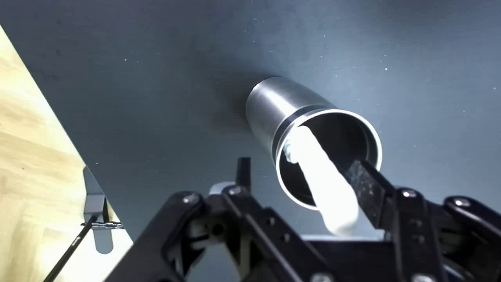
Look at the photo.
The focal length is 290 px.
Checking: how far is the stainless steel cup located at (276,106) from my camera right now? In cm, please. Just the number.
29.2
